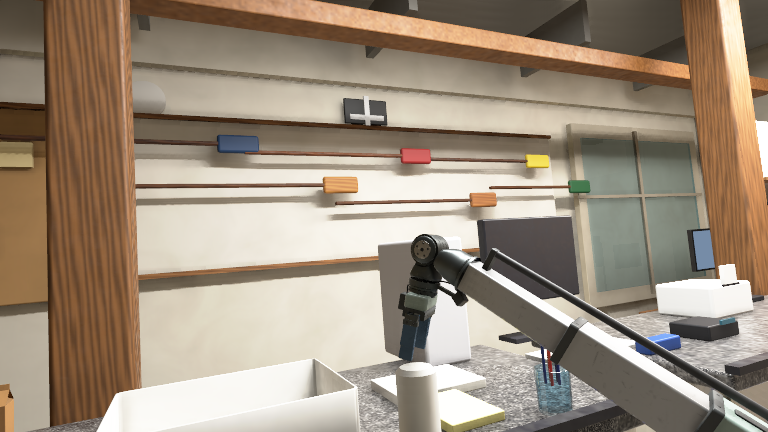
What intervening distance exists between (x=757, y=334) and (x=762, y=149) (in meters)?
2.201

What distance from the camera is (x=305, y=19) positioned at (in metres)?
2.206

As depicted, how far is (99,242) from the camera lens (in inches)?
58.17

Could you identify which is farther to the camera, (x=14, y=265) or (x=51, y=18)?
(x=14, y=265)

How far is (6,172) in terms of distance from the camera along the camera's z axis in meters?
2.468

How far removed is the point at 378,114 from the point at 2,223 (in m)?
2.457

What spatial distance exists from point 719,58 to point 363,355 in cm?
311.8

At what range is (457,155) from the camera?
3.743 meters

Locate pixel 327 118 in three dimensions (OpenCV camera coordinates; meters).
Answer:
(-0.430, -0.742, 3.377)

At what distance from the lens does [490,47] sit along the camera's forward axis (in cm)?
268.3

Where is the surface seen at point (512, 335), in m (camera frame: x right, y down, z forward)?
(0.583, 0.543, 2.014)

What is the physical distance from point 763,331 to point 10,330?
12.140ft

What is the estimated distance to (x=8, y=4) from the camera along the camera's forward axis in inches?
100.72

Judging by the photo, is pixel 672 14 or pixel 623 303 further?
pixel 623 303

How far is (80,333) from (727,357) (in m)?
2.148

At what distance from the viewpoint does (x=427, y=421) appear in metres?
0.920

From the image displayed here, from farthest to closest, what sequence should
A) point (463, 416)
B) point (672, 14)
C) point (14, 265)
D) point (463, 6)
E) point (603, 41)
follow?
point (603, 41), point (672, 14), point (463, 6), point (14, 265), point (463, 416)

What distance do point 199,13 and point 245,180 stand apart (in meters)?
1.170

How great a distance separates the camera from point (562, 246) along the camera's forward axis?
82.33 inches

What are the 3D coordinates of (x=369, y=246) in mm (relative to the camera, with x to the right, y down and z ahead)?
(-109, 229, 3327)

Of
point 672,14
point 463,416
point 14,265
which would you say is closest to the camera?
point 463,416

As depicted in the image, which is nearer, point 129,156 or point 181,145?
point 129,156

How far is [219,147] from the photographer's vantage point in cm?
280.5
